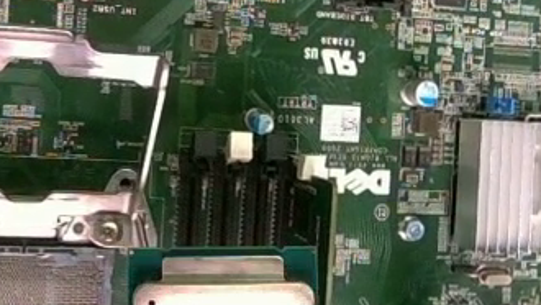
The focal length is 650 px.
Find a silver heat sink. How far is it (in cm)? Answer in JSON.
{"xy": [525, 186], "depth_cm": 20.2}
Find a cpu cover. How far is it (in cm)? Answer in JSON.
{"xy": [30, 51], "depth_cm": 18.5}
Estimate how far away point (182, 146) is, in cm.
19.4
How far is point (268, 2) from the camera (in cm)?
20.0
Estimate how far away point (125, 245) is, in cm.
18.6
